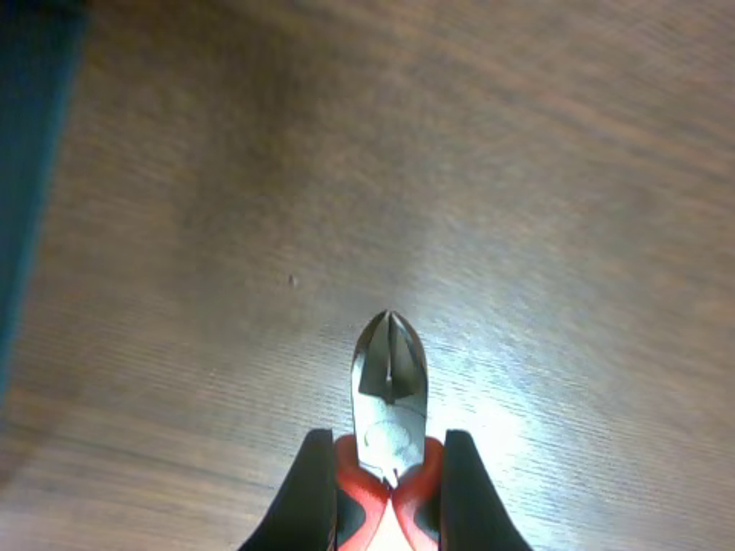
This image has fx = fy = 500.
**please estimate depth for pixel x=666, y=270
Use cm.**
16.8 centimetres.

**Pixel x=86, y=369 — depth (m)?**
0.164 metres.

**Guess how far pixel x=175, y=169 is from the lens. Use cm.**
14.3 centimetres.

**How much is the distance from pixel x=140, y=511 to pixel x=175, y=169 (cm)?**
13.0 centimetres.

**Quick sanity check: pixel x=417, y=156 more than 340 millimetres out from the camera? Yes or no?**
No.

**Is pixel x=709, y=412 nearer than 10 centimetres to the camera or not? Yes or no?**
No.

